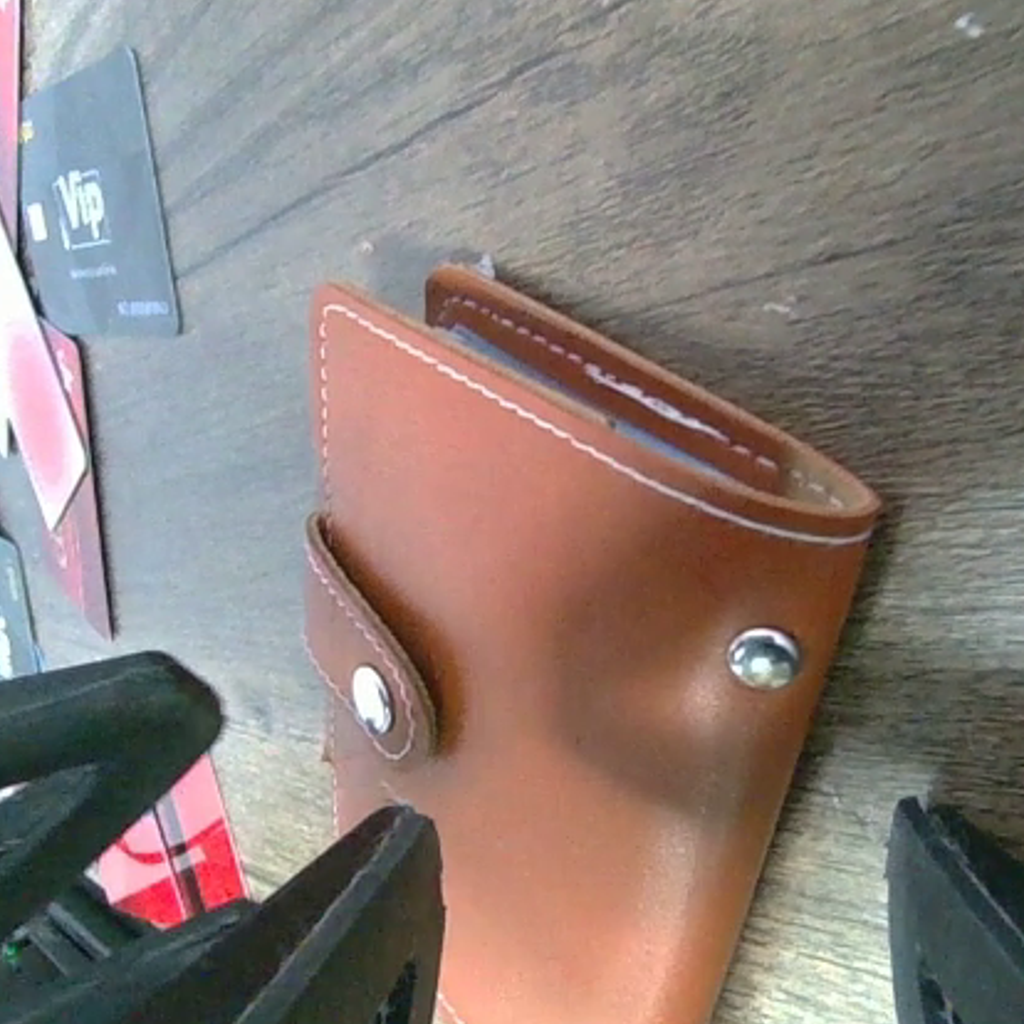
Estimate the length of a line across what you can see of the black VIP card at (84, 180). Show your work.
Physical size ≈ 5.4 cm
Edges: (67, 78), (110, 331)
Apparent size = √((110 − 67)² + (331 − 78)²) = 257 px
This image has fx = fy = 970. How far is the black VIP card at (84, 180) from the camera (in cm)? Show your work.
Distance from the camera = focal length × physical size / apparent size = 970 × 5.4 / 257 = 20.4 cm
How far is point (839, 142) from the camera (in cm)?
8.6
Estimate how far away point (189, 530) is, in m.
0.214
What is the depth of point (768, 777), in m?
0.096
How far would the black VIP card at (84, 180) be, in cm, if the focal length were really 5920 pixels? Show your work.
Distance from the camera = focal length × physical size / apparent size = 5920 × 5.4 / 257 = 124.4 cm
